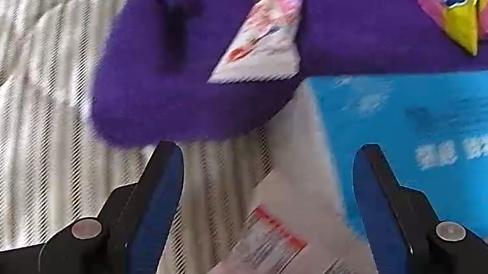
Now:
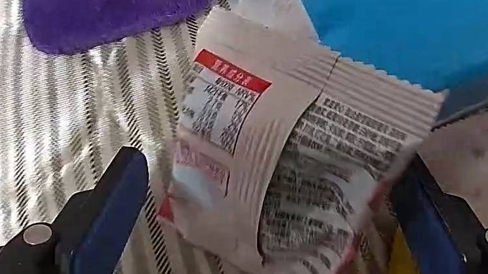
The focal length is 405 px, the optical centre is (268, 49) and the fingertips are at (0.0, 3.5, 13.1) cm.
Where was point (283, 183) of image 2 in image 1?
out of view
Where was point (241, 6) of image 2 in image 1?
[288, 163]
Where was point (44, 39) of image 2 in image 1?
[109, 135]
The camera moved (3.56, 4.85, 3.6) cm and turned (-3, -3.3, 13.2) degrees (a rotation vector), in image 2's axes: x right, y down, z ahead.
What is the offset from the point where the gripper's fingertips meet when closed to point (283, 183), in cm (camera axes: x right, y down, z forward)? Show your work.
Match in image 1: out of view, so can't triangulate
Depth by eye ~ 9.3 cm
Right of the camera = (x - centre x) * depth / focal length = (283 - 268) * 9.3 / 405 = 0.3 cm
Down from the camera = (y - centre y) * depth / focal length = (183 - 49) * 9.3 / 405 = 3.1 cm
From the fingertips = (right, down, depth) - fingertips = (0.3, 3.1, 9.3) - (0.0, 3.5, 13.1) = (0.3, -0.4, -3.8) cm
If I closed now, would that point be between the fingertips? maybe
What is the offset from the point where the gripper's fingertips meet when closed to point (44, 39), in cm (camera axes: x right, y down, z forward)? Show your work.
Match in image 1: (109, 135)
Lens distortion: too large to triangulate
Depth by eye ~ 14.3 cm
Right of the camera ~ -8.9 cm
Down from the camera ~ -0.4 cm
From the fingertips = (right, down, depth) - fingertips = (-8.9, -0.4, 14.3) - (0.0, 3.5, 13.1) = (-8.9, -3.9, 1.2) cm
If I closed now, would that point be between the fingertips? no
